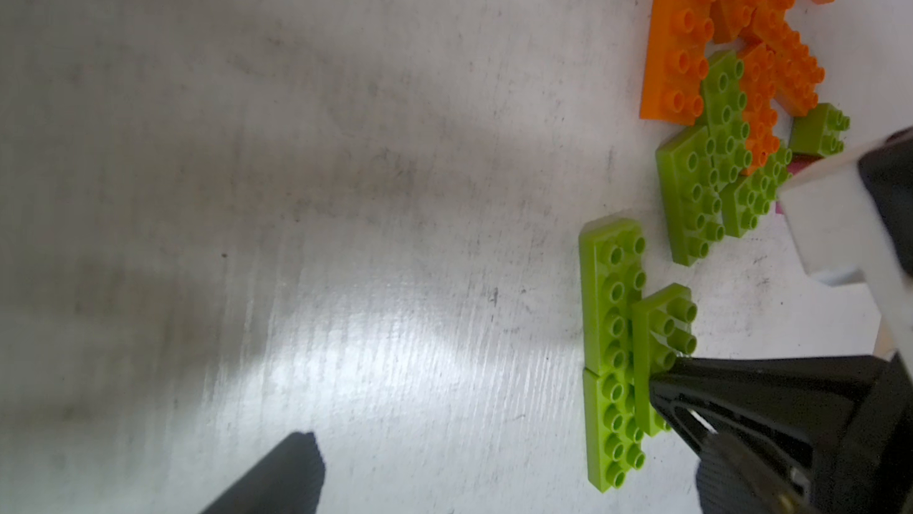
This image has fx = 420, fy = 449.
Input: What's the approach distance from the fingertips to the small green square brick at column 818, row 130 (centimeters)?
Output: 21.0 cm
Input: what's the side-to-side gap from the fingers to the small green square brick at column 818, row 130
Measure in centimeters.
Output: Right 20.6 cm
